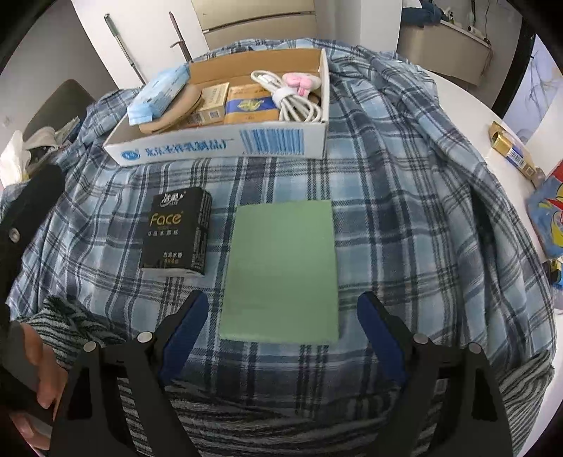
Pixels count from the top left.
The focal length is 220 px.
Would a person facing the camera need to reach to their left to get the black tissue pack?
no
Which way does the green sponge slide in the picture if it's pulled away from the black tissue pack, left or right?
right
